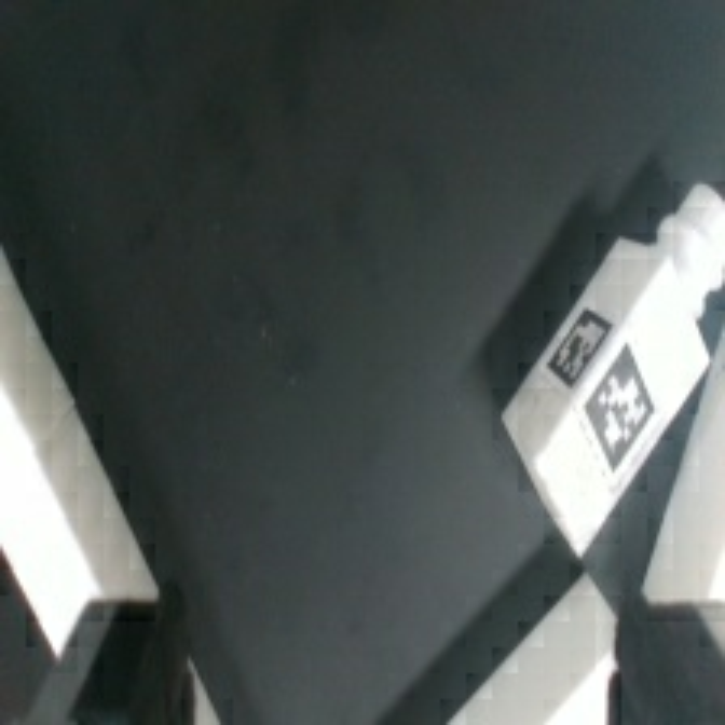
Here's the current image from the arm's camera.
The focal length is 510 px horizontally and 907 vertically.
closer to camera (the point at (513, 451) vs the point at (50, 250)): the point at (50, 250)
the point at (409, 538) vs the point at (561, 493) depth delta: 3 cm
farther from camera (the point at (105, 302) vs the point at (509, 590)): the point at (509, 590)
